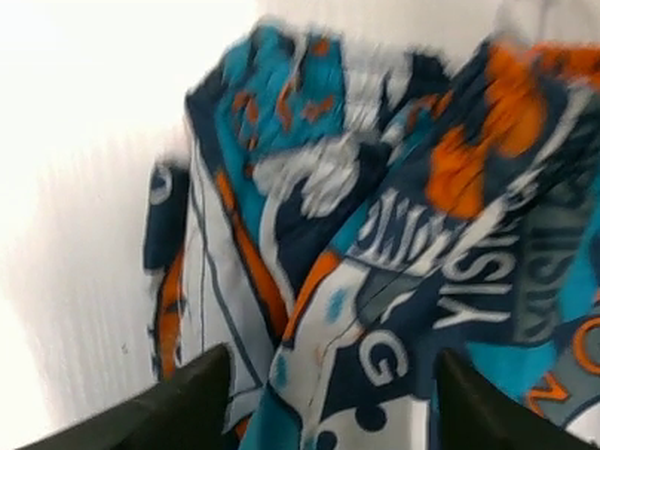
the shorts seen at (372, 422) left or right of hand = right
